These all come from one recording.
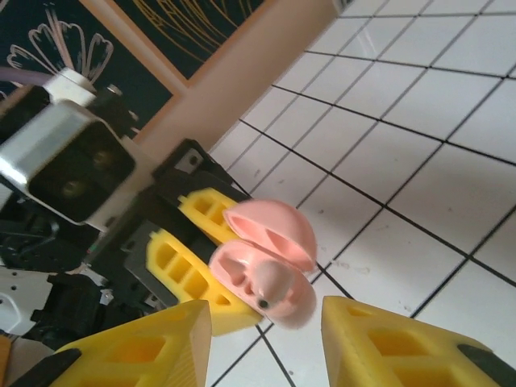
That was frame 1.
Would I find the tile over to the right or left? right
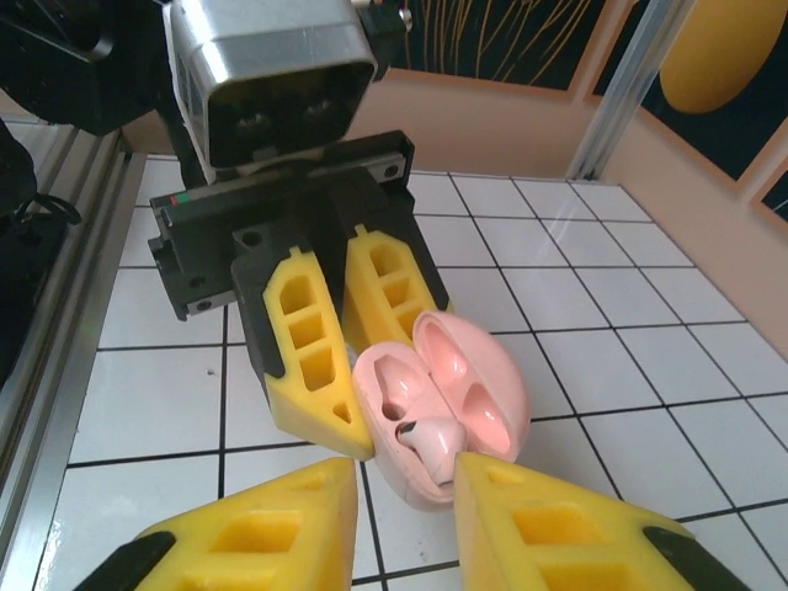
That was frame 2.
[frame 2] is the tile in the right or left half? left
